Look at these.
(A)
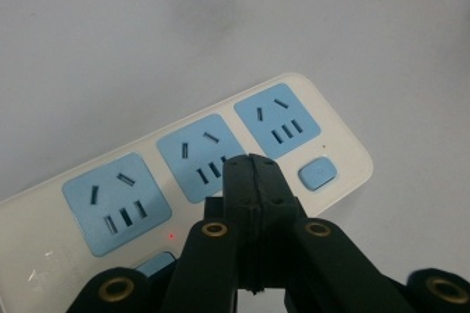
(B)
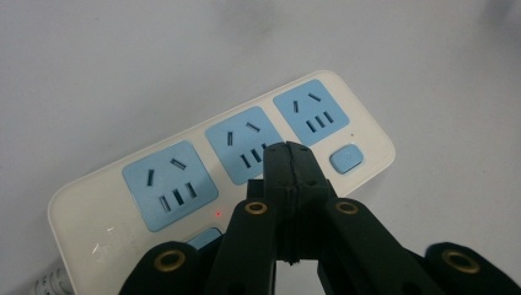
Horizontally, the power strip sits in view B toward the left.
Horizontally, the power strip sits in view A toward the left.
